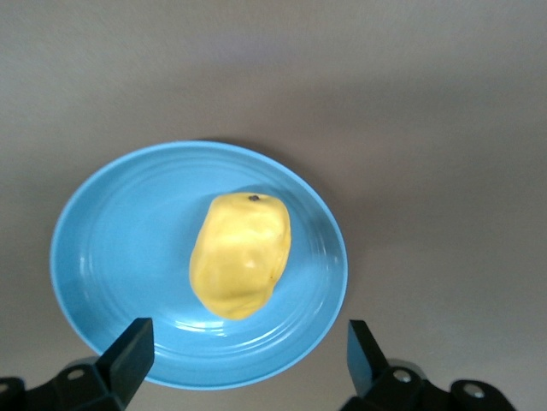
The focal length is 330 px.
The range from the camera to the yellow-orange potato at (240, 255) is 7.8 inches.
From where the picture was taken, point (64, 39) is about 7.5 inches away.
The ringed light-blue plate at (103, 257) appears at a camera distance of 9.2 inches.
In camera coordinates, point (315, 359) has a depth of 11.3 inches.
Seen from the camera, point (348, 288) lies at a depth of 10.4 inches.
